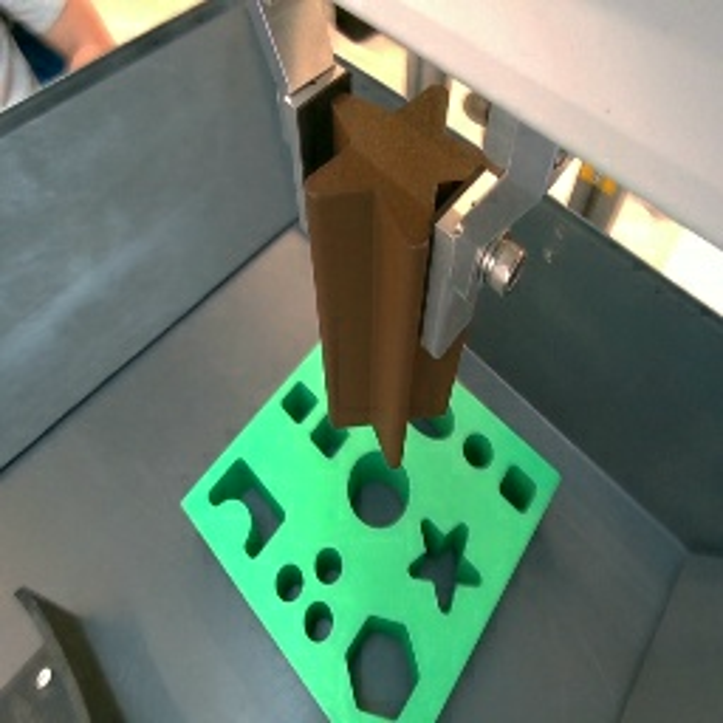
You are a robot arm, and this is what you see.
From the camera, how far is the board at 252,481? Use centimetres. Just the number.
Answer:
40.0
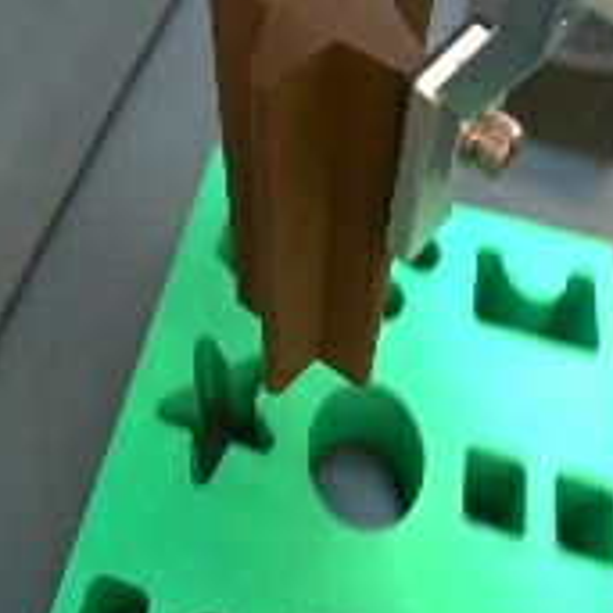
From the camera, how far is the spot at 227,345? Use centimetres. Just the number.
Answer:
27.0
